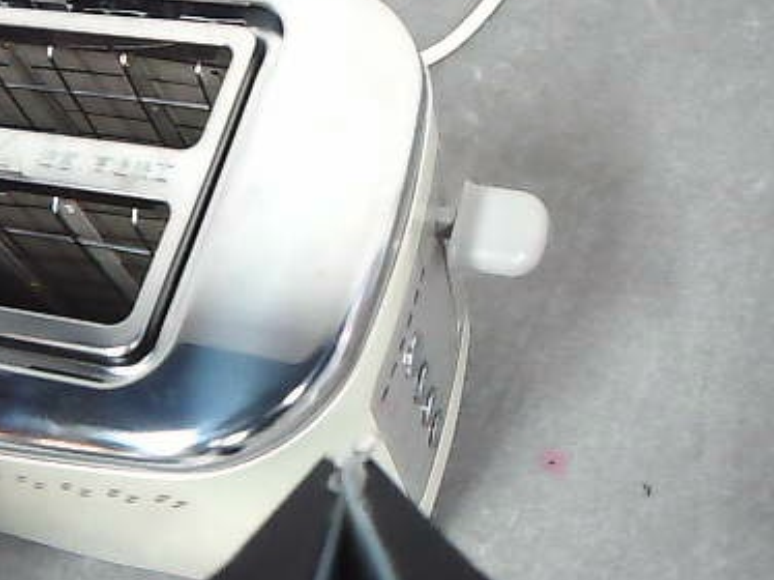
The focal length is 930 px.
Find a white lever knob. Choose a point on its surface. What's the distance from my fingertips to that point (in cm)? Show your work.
Where the fingertips would meet: at (361, 475), depth ≈ 13.4 cm
White lever knob: at (499, 235), depth ≈ 27.9 cm
Ahead = object depth - fingertip depth = 27.9 - 13.4 = 14.5 cm
Right of the fingertips ≈ 4.1 cm
Down from the fingertips ≈ -4.4 cm
Straight-line distance = √(ahead² + right² + down²) = √(14.5² + 4.1² + (-4.4)²) = 15.7 cm
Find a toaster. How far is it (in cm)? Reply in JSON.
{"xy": [77, 241], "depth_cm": 28.1}
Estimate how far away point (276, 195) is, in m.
0.239
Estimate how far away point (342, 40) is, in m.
0.260
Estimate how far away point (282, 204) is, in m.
0.238
